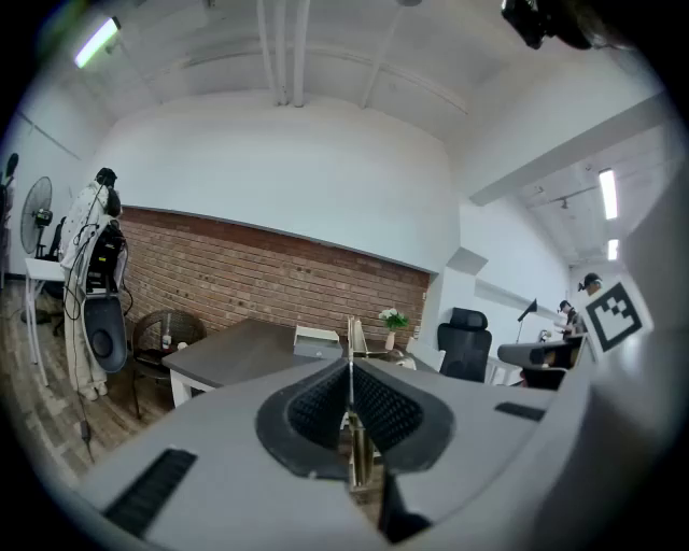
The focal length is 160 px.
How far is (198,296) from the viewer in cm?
101.6

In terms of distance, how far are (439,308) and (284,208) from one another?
1.404 m

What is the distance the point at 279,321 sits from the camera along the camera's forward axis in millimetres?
1134

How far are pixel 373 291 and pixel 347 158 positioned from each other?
1.132 meters

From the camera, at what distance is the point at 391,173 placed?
1259 mm

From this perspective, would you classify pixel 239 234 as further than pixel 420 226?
No

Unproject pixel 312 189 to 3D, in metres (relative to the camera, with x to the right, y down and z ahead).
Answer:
(-0.255, -0.640, 1.117)

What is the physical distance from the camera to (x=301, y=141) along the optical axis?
112.8cm

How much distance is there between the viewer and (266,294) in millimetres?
1131

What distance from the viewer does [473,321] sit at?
42.69 inches

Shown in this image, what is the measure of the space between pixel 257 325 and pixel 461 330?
149.7 centimetres

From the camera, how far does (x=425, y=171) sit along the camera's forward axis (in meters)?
1.343

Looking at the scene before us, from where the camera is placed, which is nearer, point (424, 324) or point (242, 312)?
point (242, 312)

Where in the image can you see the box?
[315,343]

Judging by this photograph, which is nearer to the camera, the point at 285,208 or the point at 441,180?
the point at 285,208

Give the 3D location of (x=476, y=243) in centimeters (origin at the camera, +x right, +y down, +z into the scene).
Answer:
(107.2, -26.5, 112.8)

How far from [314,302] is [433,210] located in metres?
1.300

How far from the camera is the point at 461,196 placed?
1.156 metres
